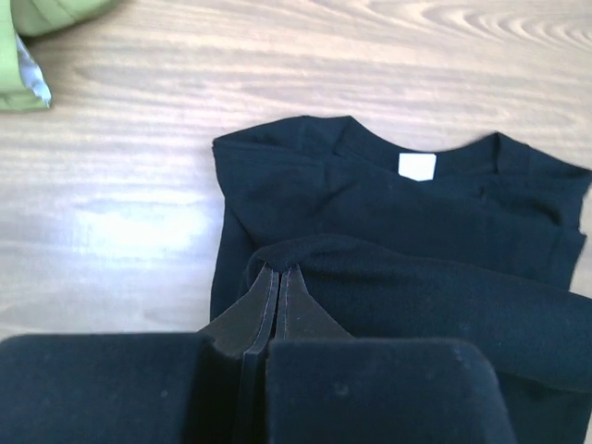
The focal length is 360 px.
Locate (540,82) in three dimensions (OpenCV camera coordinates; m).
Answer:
(0.200, -0.119, 0.296)

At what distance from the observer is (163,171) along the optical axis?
0.833ft

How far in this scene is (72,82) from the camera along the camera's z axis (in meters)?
0.25

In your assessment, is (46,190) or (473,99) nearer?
(46,190)

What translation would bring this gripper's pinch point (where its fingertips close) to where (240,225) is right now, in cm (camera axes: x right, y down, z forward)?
(-3.4, -2.0, 10.2)

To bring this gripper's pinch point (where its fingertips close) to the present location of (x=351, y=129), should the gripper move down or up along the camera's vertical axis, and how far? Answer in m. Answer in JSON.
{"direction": "up", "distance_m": 0.091}

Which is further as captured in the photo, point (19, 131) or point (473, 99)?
point (473, 99)

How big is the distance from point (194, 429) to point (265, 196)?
0.713 ft

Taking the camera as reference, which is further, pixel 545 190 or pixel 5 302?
pixel 545 190

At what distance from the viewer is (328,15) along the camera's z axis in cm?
27.3

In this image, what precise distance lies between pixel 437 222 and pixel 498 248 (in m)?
0.05

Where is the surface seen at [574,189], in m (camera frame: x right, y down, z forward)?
(0.221, -0.030, 0.286)

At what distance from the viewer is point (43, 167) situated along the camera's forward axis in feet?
0.80

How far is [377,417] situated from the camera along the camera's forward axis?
0.03 m

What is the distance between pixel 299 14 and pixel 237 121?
0.10m

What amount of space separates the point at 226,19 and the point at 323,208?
15.5 centimetres

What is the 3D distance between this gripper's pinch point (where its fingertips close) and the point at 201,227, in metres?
0.12

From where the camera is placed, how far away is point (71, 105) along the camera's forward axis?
0.25 m

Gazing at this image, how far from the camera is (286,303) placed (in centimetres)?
10.0

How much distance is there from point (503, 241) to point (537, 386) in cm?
11.3

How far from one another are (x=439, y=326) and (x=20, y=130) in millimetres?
305

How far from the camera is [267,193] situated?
0.25 metres

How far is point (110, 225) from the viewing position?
0.25m

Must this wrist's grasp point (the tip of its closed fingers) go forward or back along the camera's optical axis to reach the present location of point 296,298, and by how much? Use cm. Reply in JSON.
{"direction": "back", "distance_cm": 4.5}

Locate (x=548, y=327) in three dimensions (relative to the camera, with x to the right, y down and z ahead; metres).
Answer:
(0.165, 0.067, 0.236)
